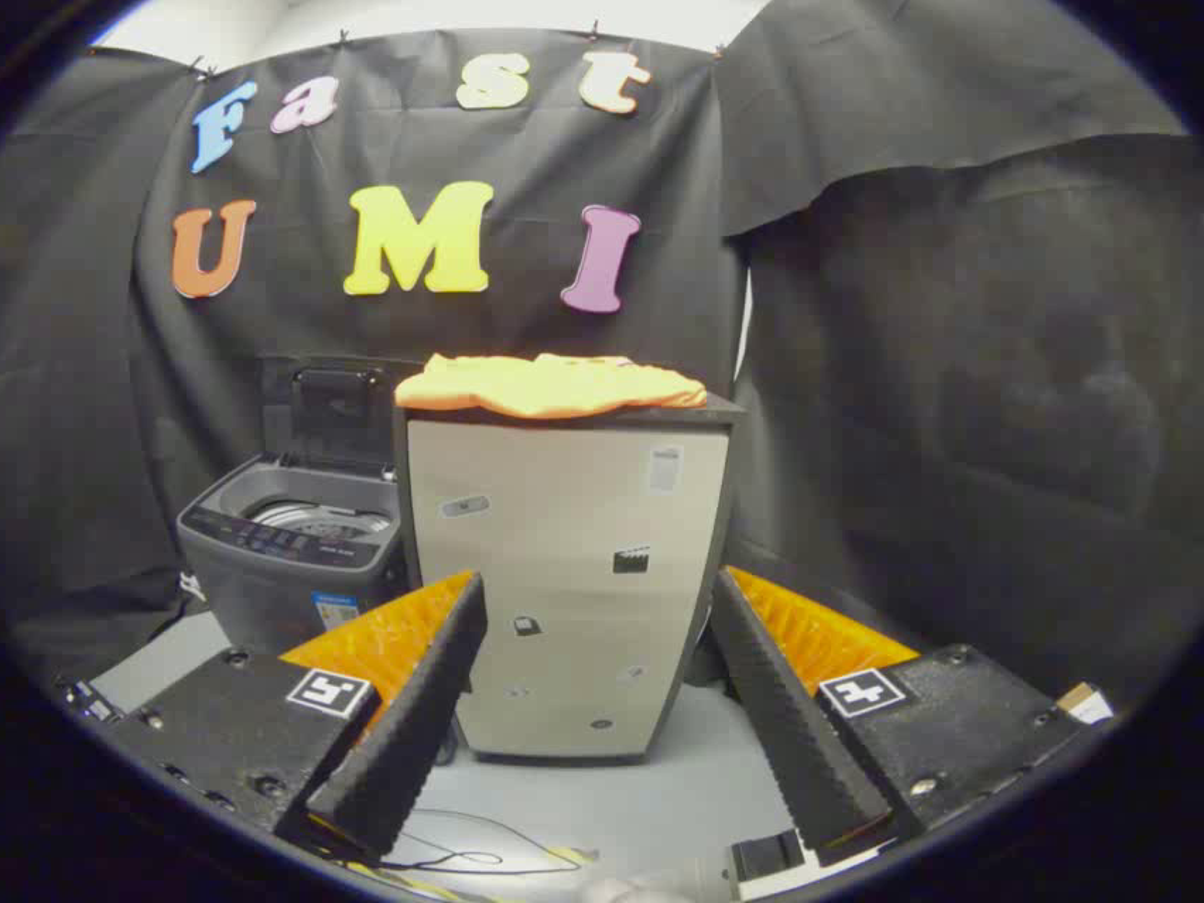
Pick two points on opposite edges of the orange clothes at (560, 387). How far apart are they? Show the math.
Real size ≈ 34.1 cm
Opposite edges: (397, 387), (704, 387)
Apparent size = 704 - 397 = 307 px
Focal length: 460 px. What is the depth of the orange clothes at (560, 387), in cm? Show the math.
Distance from the camera = focal length × real size / apparent size = 460 × 34.1 / 307 = 51.1 cm
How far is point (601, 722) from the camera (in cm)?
53.6
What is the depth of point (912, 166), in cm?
44.0
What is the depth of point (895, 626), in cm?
52.8
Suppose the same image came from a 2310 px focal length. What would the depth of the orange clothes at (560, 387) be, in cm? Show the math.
Distance from the camera = focal length × real size / apparent size = 2310 × 34.1 / 307 = 256.6 cm
